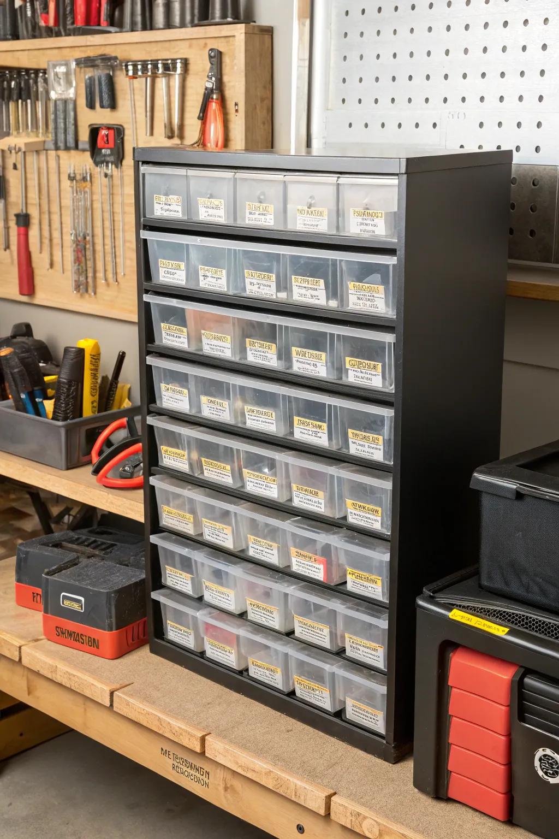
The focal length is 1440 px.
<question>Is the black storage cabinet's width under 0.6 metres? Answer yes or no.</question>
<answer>Yes.</answer>
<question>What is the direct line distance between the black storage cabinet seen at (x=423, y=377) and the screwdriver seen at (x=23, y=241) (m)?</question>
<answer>Approx. 0.92 metres.</answer>
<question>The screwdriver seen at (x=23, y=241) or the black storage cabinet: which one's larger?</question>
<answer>The black storage cabinet.</answer>
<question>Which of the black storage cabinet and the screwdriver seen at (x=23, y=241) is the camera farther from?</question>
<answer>The screwdriver.</answer>
